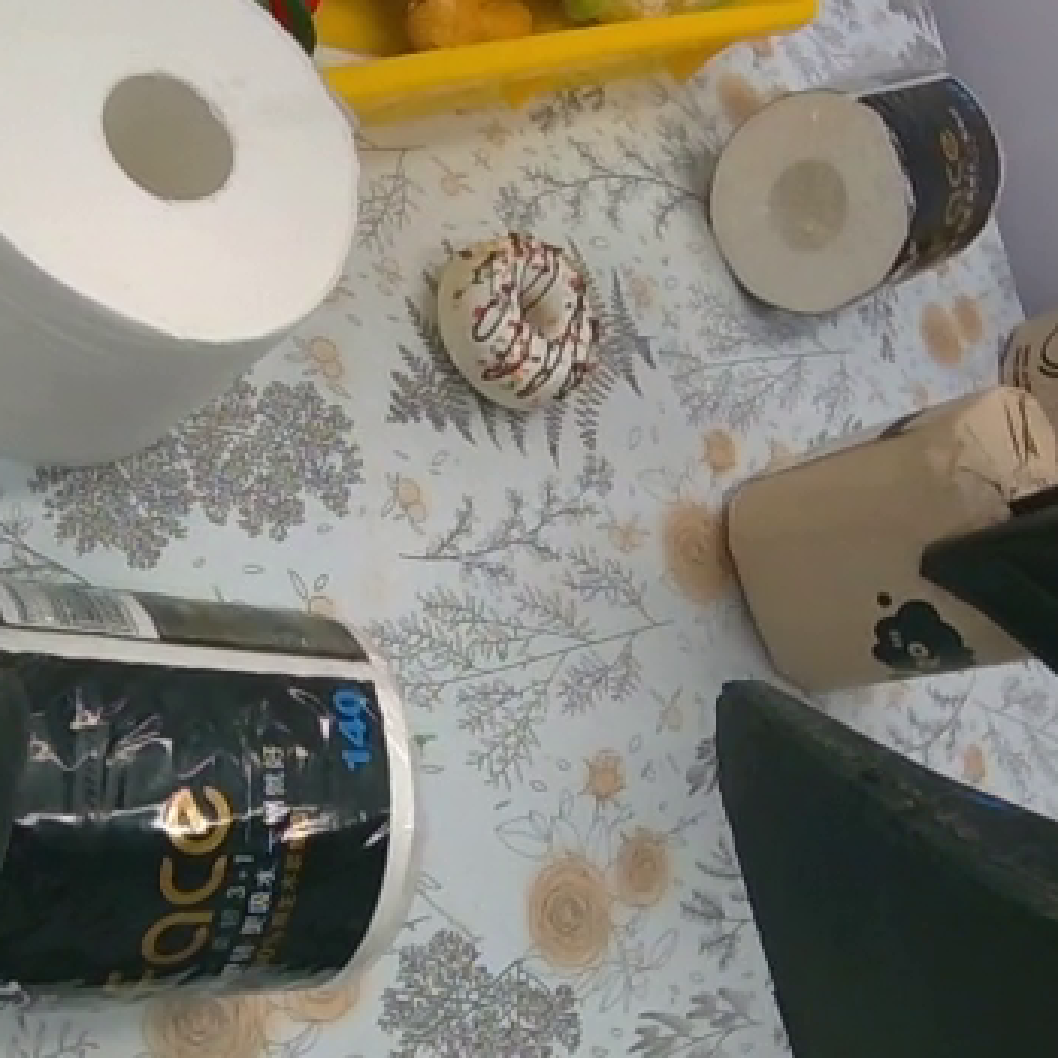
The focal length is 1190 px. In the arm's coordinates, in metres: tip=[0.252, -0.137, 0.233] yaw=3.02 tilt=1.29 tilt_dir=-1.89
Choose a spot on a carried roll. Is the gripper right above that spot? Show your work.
Carried roll: pixel (216, 784)
Where the gripper would land: (48, 808)
Offset right in the picture ≈ 0.037 m
Offset up in the picture ≈ 0.009 m
Picture right, in the arm's axes = (cos(yaw), sin(yaw)) = (cos(3.02), sin(3.02)) = (-0.993, 0.121)
Picture up, in the arm's axes = (-sin(yaw), cos(yaw)) = (-0.121, -0.993)
Move = offset right * picture right + offset up * picture up = 0.037 * (-0.993, 0.121) + 0.009 * (-0.121, -0.993) = (-0.038, -0.004) m
Target = tip + move = (0.252, -0.137) + (-0.038, -0.004) = (0.214, -0.141) m
Length of the move = sqrt((-0.038)^2 + (-0.004)^2) = 0.038 m
Lined up (within 0.02 m)? 0.038 >= 0.02, so no
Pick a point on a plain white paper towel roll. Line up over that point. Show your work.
Plain white paper towel roll: pixel (110, 216)
Where the gripper would land: (48, 808)
Offset right in the picture ≈ -0.002 m
Offset up in the picture ≈ 0.135 m
Picture right, in the arm's axes = (cos(yaw), sin(yaw)) = (cos(3.02), sin(3.02)) = (-0.993, 0.121)
Picture up, in the arm's axes = (-sin(yaw), cos(yaw)) = (-0.121, -0.993)
Move = offset right * picture right + offset up * picture up = -0.002 * (-0.993, 0.121) + 0.135 * (-0.121, -0.993) = (-0.014, -0.134) m
Target = tip + move = (0.252, -0.137) + (-0.014, -0.134) = (0.238, -0.271) m
Length of the move = sqrt((-0.014)^2 + (-0.134)^2) = 0.135 m
Lined up already (within 0.02 m)? 0.135 >= 0.02, so no
